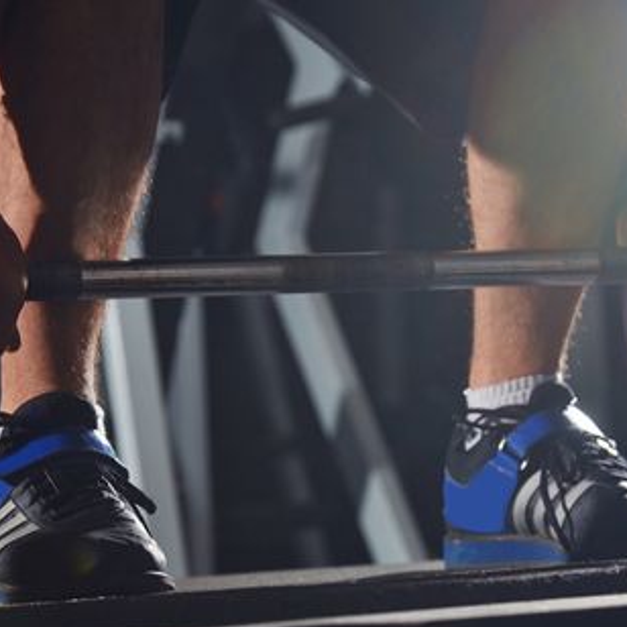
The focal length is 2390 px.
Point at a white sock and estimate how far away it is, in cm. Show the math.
Pixel: (507, 391)
Edges: (467, 404), (560, 377)
Span in the image = sqrt((560 - 467)^2 + (404 - 377)^2) = 97 px
Actual span: about 9.2 cm
Depth = focal length * actual span / span in the image = 2390 * 9.2 / 97 = 226.7 cm
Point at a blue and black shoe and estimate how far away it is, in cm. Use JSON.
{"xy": [554, 493], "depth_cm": 214.2}
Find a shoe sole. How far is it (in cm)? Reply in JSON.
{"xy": [78, 591], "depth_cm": 193.3}
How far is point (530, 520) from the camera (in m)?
2.184
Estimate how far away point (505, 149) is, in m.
2.277
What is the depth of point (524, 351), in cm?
225.7
